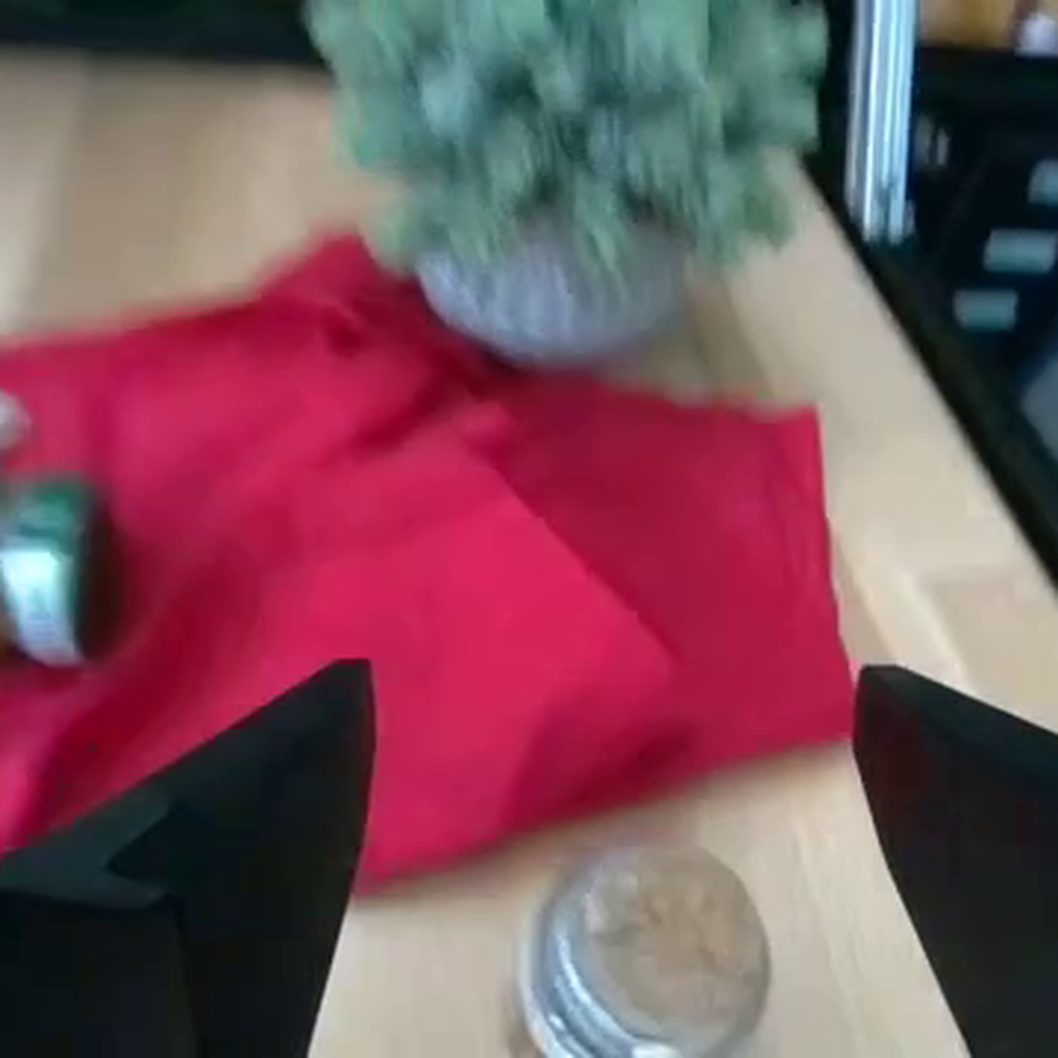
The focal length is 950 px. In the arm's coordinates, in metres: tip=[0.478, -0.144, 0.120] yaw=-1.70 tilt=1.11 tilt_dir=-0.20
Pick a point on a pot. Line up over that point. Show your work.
Pot: at (645, 947)
Spot straight below the gripper: (478, 1017)
Gap right in the picture ≈ 0.019 m
Gap up in the picture ≈ -0.007 m (as if seen from straight overhead; perspective puts the point's pixel above the landing spot)
Picture right, in the arm's axes = (cos(yaw), sin(yaw)) = (cos(-1.70), sin(-1.70)) = (-0.129, -0.992)
Picture up, in the arm's axes = (-sin(yaw), cos(yaw)) = (0.992, -0.129)
Move = gap right × picture right + gap up × picture up = 0.019 × (-0.129, -0.992) + (-0.007) × (0.992, -0.129) = (-0.009, -0.018) m
New position = tip + move = (0.478, -0.144) + (-0.009, -0.018) = (0.469, -0.162) m
Distance to move = √((-0.009)² + (-0.018)²) = 0.02012 m
Lined up to begin with (within 0.02 m)? 0.02012 ≥ 0.02, so no
